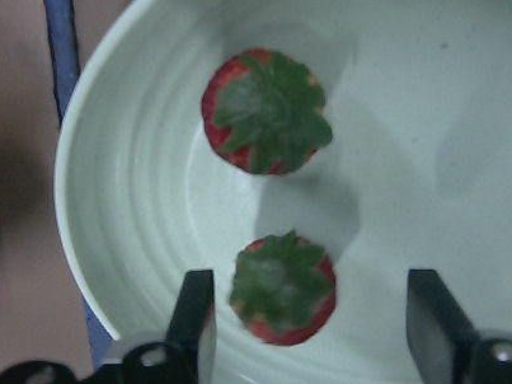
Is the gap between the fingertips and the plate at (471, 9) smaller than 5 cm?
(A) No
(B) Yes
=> (A) No
